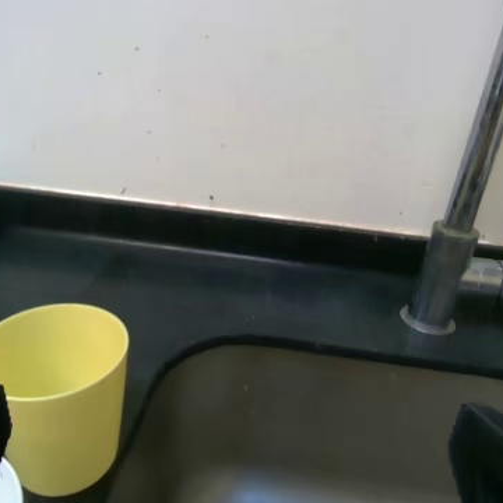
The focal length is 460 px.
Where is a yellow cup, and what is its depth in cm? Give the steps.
Pixel: (50, 351)
Endpoints: (29, 311), (103, 472)
Size in pixels = √((103 − 29)² + (472 − 311)²) = 177 px
Real size ≈ 10.0 cm
Distance = focal length × real size ÷ size in pixels = 460 × 10.0 ÷ 177 = 26.0 cm
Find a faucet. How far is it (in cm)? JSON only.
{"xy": [457, 273], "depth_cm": 38.3}
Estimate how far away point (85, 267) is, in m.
0.474
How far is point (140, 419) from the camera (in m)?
0.300
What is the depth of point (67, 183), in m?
0.523
